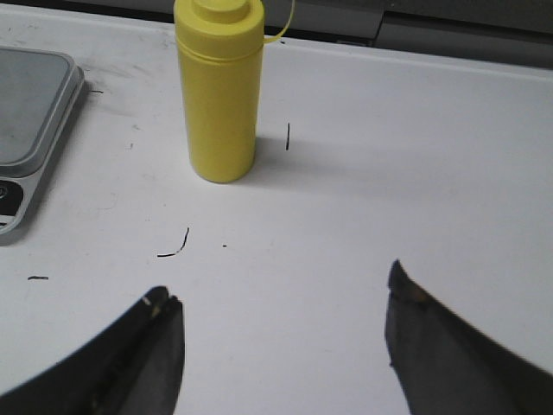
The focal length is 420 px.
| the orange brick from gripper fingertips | can't see any orange brick |
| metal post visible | false |
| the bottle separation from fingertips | 0.22 m |
